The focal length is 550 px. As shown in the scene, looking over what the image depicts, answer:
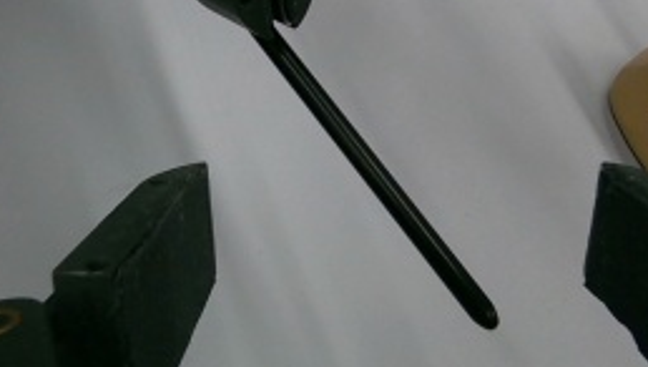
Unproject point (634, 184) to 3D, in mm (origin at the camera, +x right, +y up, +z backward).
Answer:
(49, 0, -84)

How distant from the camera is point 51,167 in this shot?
0.635 ft

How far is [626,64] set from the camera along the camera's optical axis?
260 millimetres

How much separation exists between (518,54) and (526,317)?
13.0cm

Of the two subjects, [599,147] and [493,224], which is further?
[599,147]

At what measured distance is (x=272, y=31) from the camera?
0.128m

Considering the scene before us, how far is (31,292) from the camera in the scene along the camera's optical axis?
177 millimetres

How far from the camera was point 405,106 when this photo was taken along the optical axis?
9.35 inches

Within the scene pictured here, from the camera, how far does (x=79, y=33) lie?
0.216 metres

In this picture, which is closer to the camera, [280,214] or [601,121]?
[280,214]

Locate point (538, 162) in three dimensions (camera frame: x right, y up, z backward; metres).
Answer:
(0.098, 0.010, -0.243)

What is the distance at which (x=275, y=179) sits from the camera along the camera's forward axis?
0.211 metres

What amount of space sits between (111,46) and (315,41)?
0.083 meters

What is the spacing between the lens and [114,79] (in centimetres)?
21.2

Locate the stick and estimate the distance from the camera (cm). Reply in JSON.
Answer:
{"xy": [375, 179], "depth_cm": 12.5}

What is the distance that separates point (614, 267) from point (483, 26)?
0.204 meters

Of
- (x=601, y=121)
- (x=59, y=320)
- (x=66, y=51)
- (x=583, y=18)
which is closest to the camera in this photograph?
(x=59, y=320)

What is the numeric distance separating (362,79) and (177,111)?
0.262ft
